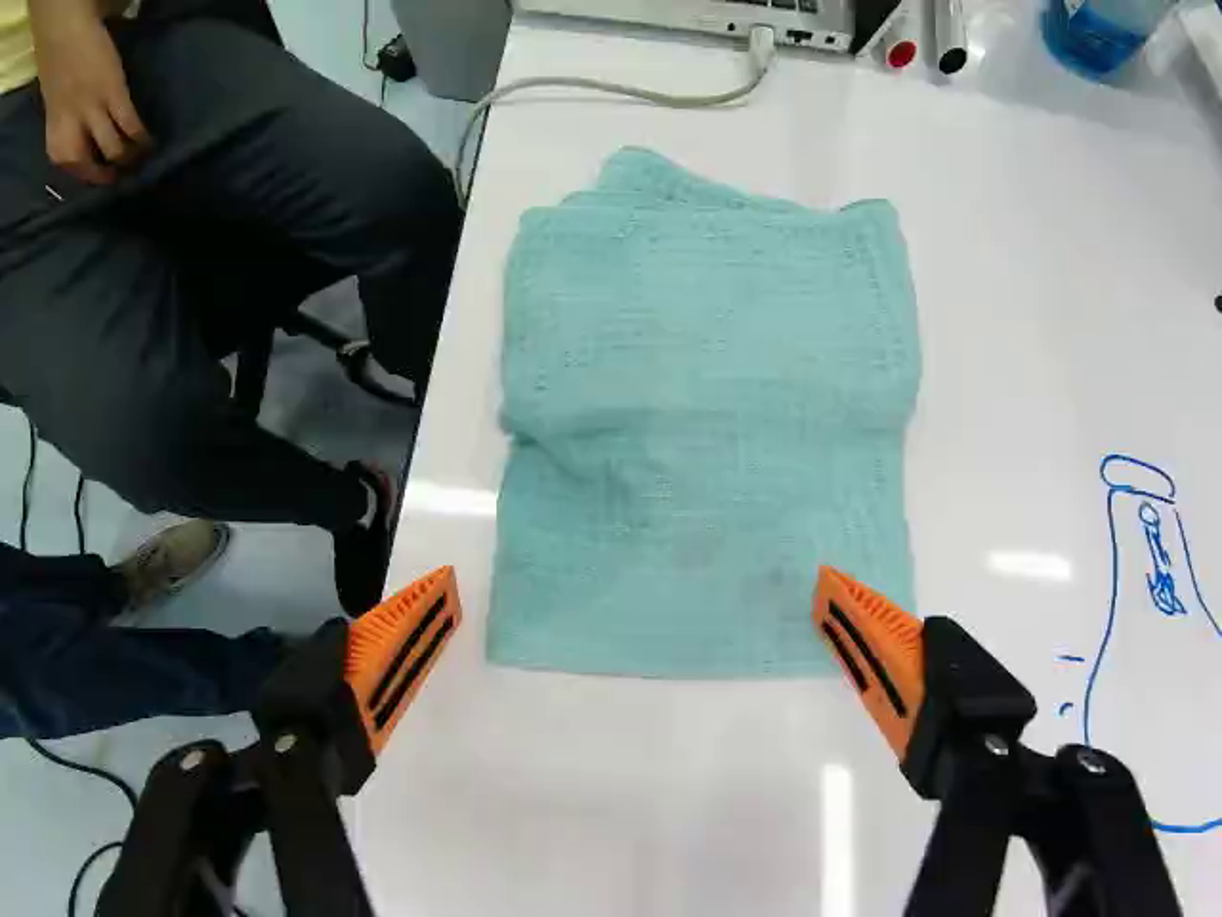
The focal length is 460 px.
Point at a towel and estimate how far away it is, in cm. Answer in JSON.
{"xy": [707, 383], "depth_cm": 19.4}
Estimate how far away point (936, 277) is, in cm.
24.9
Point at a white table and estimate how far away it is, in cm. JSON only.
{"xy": [1070, 365], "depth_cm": 23.9}
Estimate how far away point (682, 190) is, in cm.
23.4
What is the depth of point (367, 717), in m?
0.12
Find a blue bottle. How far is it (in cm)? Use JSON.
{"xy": [1098, 29], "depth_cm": 28.7}
